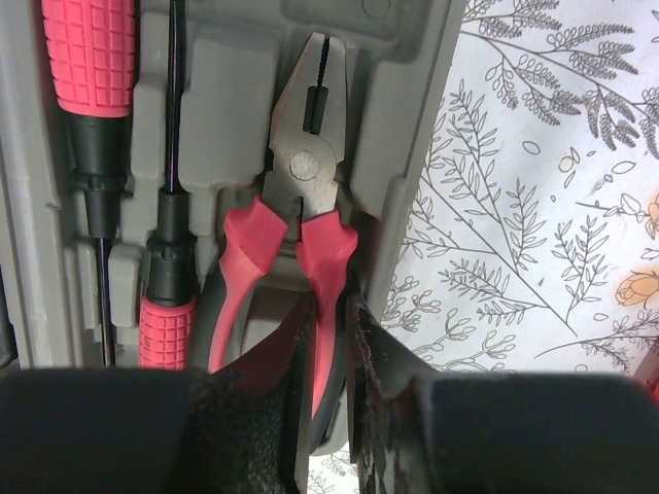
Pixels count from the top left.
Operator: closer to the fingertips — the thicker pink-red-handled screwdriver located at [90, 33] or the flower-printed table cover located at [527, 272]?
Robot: flower-printed table cover
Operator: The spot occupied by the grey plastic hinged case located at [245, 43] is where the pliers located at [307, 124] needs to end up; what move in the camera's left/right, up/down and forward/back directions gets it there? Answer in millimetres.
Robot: 18 to the left, then 21 up, then 9 back
